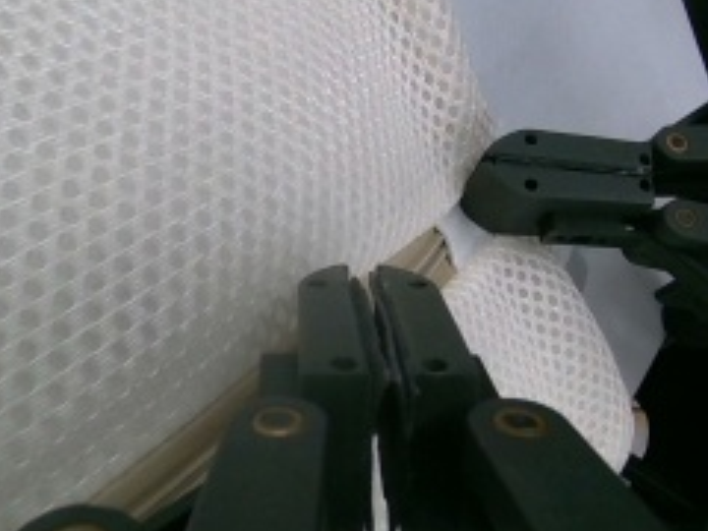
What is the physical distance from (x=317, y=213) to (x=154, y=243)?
2.7 centimetres

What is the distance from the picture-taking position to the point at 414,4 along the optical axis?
6.02 inches

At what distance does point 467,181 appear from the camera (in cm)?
16.0

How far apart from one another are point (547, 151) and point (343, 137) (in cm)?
5.0

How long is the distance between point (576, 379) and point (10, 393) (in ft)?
0.438

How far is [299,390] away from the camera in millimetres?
79

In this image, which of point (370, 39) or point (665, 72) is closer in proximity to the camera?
point (370, 39)

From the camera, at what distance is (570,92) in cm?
22.0

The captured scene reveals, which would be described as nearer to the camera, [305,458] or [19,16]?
[305,458]

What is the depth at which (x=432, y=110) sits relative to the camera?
6.11 inches

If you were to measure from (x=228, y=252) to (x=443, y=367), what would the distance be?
0.047 m

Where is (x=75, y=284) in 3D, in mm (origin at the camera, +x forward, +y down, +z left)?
(80, 2, 36)

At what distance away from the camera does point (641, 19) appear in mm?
276

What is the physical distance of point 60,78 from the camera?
95 mm

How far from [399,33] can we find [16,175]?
96 mm

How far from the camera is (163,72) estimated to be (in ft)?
0.355

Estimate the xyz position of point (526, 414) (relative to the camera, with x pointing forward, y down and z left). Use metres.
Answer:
(0.074, 0.017, -0.019)

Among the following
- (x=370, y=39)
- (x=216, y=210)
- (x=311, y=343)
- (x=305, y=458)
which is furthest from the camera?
(x=370, y=39)

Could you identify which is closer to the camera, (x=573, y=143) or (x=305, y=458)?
(x=305, y=458)

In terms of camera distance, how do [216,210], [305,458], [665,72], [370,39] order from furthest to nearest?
[665,72] → [370,39] → [216,210] → [305,458]

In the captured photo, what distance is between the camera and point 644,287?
0.799 ft

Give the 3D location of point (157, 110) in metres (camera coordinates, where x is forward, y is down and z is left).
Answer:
(0.106, -0.026, 0.033)

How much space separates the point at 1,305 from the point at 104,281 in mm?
22
